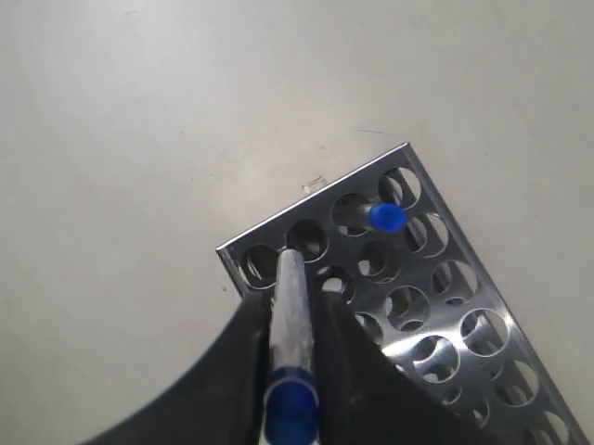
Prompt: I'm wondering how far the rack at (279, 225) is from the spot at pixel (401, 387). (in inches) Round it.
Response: Roughly 6 in.

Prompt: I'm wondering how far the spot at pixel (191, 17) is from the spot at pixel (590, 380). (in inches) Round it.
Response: Roughly 14 in.

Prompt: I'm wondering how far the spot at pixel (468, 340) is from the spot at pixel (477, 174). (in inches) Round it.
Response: Roughly 5 in.

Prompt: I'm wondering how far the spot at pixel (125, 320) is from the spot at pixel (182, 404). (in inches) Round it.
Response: Roughly 10 in.

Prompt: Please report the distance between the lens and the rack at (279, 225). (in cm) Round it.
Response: The depth is 22 cm.

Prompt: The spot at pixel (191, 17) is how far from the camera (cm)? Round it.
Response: The spot at pixel (191, 17) sits about 32 cm away.

